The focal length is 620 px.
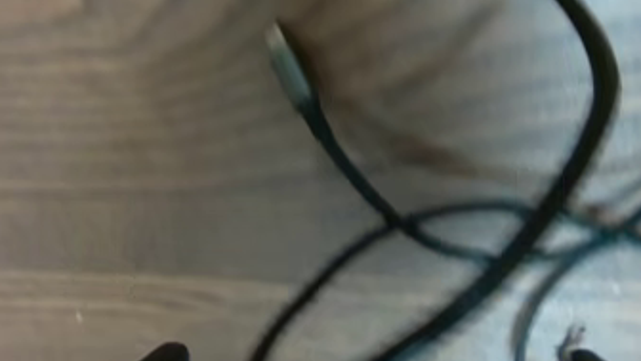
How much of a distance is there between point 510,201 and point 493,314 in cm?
5.0

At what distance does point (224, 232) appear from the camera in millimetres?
261

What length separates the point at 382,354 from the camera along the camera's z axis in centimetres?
26.7

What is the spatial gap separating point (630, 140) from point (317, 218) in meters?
0.121

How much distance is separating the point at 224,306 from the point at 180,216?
0.147ft

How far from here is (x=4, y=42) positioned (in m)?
0.250

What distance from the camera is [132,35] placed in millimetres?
237

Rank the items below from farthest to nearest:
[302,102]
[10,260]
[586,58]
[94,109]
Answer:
1. [10,260]
2. [94,109]
3. [302,102]
4. [586,58]

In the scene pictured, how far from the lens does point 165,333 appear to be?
11.37 inches

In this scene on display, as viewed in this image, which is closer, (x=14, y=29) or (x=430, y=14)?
(x=430, y=14)

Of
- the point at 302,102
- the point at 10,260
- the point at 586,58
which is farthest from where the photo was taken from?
the point at 10,260

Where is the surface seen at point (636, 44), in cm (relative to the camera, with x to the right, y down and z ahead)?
(10.6, -4.6, 19.7)

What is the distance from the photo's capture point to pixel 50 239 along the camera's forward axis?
0.283m

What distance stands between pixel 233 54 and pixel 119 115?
0.055m

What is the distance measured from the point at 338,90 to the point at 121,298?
0.461ft

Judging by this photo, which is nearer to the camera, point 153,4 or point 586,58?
point 586,58

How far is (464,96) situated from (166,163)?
0.396 feet

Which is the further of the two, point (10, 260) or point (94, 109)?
point (10, 260)

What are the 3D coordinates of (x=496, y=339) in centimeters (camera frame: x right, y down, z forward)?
(7.3, 6.5, 25.2)

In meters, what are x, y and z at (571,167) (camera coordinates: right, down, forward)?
(0.091, -0.005, 0.218)

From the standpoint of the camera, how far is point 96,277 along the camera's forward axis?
0.285m

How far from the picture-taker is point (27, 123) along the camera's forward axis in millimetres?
262

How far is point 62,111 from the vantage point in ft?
0.843
